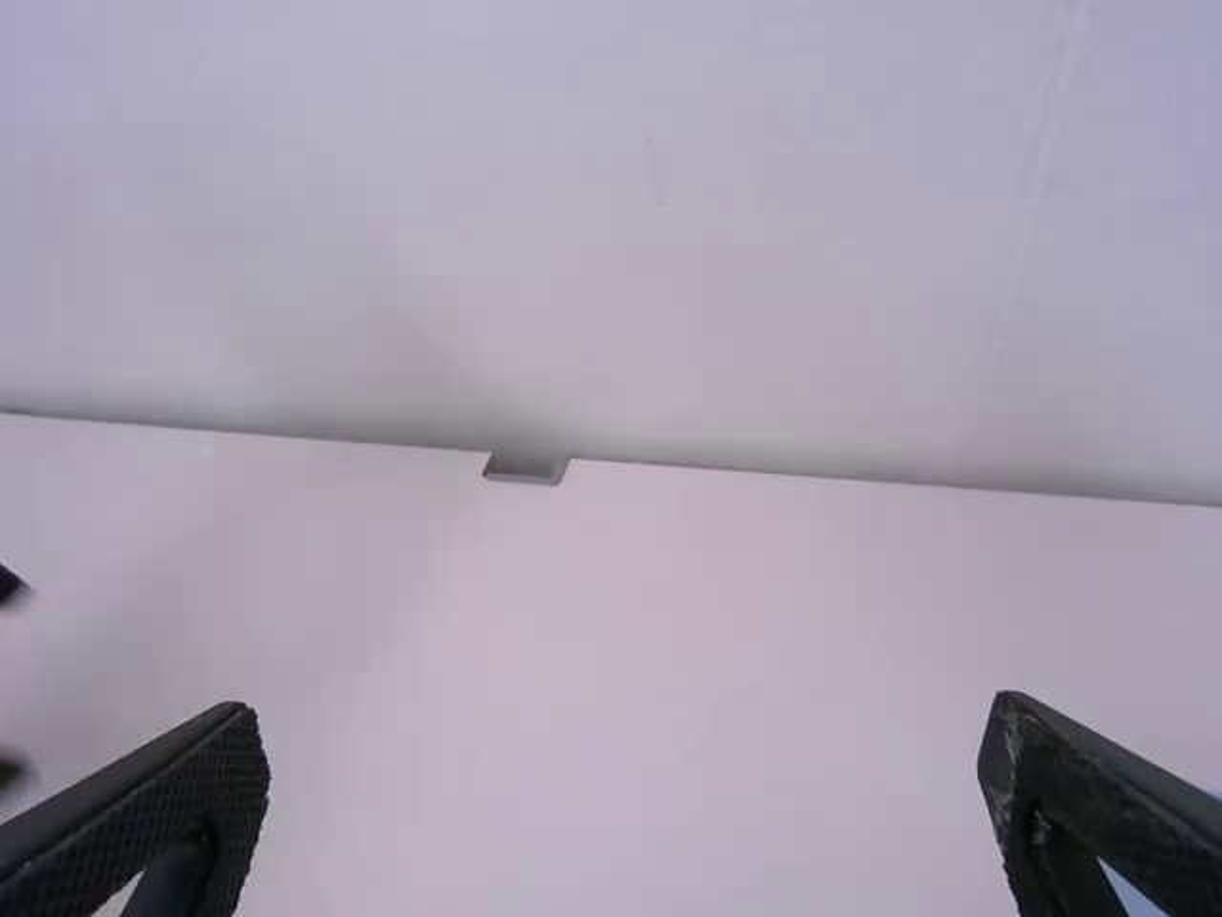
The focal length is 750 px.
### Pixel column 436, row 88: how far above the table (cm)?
26.5cm.

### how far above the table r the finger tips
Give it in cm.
29.1cm.

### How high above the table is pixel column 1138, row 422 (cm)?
4.7cm.

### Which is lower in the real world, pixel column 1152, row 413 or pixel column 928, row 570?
Pixel column 928, row 570.

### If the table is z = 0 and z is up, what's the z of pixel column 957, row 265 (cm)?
15.4cm.

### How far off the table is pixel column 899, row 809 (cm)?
0.0cm.

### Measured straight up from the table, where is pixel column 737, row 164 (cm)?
21.5cm.

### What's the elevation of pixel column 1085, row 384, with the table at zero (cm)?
7.4cm.

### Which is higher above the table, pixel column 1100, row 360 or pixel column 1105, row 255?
Pixel column 1105, row 255.

